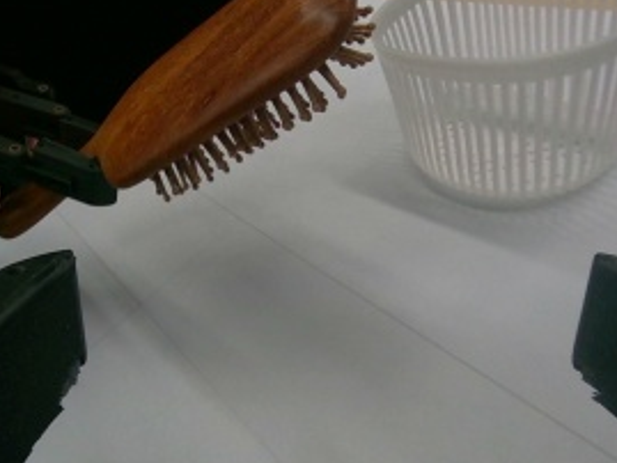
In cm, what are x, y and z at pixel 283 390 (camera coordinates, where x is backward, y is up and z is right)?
(-25.6, -8.3, -1.3)

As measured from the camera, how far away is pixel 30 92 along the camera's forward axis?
10.32 inches

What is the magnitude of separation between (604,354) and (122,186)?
190 mm

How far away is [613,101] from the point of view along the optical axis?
0.244 metres

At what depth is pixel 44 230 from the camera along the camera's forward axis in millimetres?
438

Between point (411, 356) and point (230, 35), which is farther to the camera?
point (411, 356)

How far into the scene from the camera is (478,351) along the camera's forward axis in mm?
239

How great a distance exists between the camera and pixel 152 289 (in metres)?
0.342

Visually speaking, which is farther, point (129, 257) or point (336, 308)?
point (129, 257)

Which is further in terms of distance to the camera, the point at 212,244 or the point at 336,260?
the point at 212,244

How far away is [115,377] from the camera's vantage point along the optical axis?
0.298 m

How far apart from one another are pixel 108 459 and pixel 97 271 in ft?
0.523

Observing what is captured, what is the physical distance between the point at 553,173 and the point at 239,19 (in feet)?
0.592

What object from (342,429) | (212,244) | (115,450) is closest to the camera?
(342,429)

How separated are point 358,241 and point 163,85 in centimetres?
15.7

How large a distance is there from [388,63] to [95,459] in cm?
26.8

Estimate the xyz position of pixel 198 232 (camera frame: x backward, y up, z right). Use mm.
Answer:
(-371, -1, -83)

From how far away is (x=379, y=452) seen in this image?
0.722ft

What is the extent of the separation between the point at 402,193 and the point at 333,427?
15.8 centimetres

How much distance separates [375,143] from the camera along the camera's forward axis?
0.375 meters

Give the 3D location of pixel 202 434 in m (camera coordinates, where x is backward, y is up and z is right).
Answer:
(-0.253, -0.105, -0.055)

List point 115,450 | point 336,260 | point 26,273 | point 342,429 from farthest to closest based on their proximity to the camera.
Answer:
point 336,260, point 115,450, point 342,429, point 26,273

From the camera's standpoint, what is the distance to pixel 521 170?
0.850 ft
